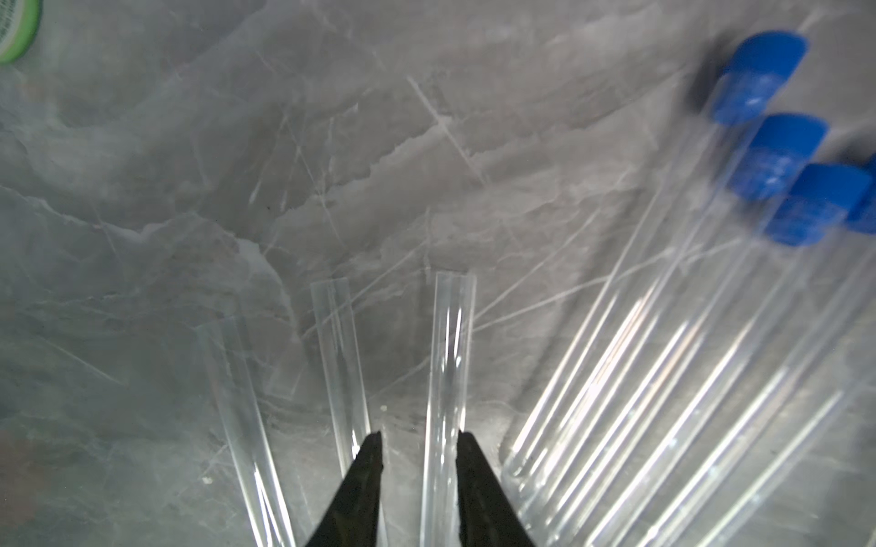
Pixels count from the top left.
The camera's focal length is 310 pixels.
so is the blue stopper at [764, 59] left of the tool tip or what no
Depth to the blue stopper at [764, 59], please. I need it in m. 0.085
Up or down from the gripper's aim in the wrist cam: how far to the blue stopper at [764, 59] (m)? Count up as positive. 0.099
